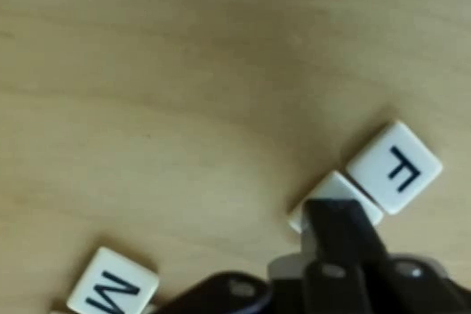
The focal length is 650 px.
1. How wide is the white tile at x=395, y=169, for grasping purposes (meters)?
0.018 meters
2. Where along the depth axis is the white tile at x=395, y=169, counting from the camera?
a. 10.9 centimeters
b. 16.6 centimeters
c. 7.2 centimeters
b. 16.6 centimeters
